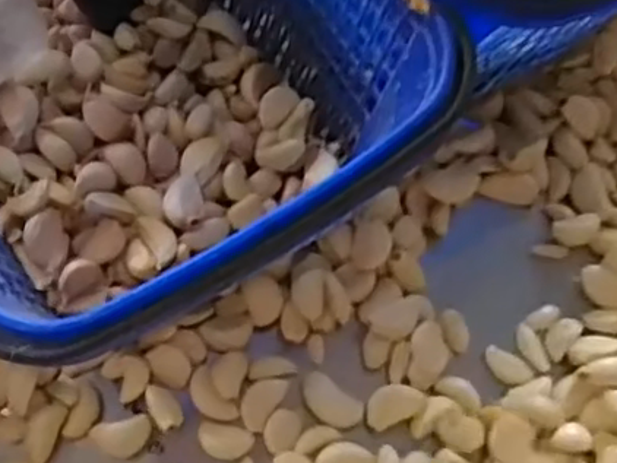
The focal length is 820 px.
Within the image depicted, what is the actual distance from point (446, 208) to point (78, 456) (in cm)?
25.8

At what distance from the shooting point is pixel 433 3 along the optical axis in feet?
1.137

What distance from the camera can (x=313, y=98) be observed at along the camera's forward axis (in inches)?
19.18

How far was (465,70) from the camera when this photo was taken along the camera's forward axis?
342mm

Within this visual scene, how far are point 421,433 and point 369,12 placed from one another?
0.223 metres

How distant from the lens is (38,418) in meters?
0.437

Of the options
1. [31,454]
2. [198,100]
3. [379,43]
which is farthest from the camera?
[198,100]

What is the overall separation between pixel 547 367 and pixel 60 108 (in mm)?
307

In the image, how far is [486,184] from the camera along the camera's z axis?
0.533 meters

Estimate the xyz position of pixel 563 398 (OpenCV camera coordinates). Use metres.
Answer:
(0.132, 0.088, 0.487)

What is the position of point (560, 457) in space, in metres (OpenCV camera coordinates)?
(0.126, 0.116, 0.471)

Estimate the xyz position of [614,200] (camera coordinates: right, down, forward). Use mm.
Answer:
(181, -21, 545)

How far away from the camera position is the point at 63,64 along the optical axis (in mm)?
451

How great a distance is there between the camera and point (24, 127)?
1.400ft

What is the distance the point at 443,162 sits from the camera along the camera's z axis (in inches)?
20.57

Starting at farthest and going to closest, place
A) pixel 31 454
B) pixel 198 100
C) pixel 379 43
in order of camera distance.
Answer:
1. pixel 198 100
2. pixel 31 454
3. pixel 379 43

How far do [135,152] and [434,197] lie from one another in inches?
7.29

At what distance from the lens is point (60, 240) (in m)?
0.417

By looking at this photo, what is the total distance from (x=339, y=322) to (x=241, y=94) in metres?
0.143

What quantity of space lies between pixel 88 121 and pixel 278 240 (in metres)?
0.178

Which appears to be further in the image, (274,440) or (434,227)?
(434,227)

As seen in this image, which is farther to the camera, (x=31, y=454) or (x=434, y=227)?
(x=434, y=227)
